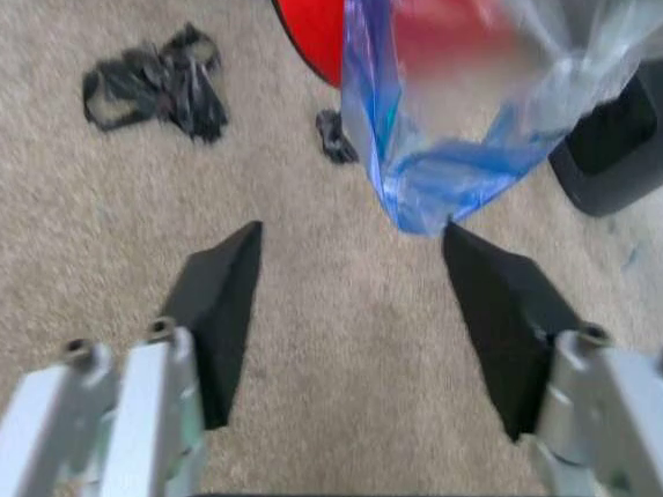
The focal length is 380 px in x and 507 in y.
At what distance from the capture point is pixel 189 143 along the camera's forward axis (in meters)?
0.410

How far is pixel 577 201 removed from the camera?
73.4cm

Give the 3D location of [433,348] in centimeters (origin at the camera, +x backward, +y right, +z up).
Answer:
(-48.0, 13.0, -9.5)

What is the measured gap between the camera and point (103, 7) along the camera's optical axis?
0.410 m

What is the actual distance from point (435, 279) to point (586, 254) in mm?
377

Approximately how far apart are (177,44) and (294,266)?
0.241 meters

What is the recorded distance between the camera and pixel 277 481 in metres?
0.347

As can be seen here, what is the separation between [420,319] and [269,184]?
0.231 metres

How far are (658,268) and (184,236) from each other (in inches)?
37.80

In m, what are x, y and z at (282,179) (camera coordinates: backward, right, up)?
(-0.456, -0.059, 0.063)

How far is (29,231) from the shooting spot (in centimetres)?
31.3

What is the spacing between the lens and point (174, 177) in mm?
390

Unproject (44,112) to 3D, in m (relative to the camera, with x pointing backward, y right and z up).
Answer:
(-0.348, -0.274, 0.097)

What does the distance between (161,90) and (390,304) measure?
12.75 inches

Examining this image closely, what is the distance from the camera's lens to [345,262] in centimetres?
46.1

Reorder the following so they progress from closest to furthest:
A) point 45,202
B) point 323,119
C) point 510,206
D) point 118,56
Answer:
point 45,202, point 118,56, point 323,119, point 510,206

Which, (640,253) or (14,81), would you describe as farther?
(640,253)

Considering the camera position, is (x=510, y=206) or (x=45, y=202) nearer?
(x=45, y=202)

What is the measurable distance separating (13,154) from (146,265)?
0.135 metres

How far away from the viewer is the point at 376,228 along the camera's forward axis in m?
0.504

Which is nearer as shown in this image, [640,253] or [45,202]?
[45,202]

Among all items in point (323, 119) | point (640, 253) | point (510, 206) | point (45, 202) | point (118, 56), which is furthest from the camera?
point (640, 253)

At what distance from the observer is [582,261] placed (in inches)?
27.26
